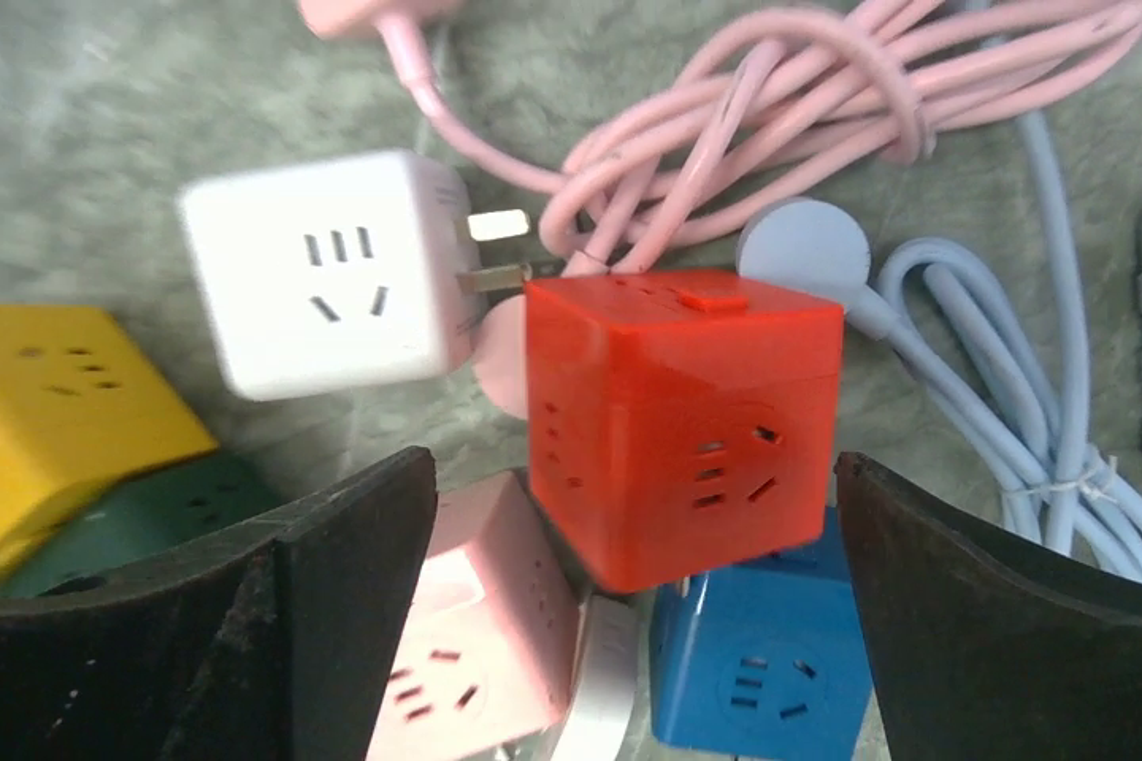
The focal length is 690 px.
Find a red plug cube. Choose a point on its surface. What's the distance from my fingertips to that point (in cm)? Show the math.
Where the fingertips would meet: at (633, 464), depth ~ 14.9 cm
Red plug cube: at (682, 360), depth ~ 14.0 cm
Ahead = object depth - fingertip depth = 14.0 - 14.9 = -0.9 cm
Right of the fingertips ~ 1.0 cm
Down from the fingertips ~ -2.2 cm
Distance = sqrt(ahead**2 + right**2 + down**2) = sqrt((-0.9)**2 + 1.0**2 + (-2.2)**2) = 2.6 cm
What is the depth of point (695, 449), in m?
0.147
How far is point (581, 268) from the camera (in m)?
0.190
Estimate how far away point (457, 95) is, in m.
0.212
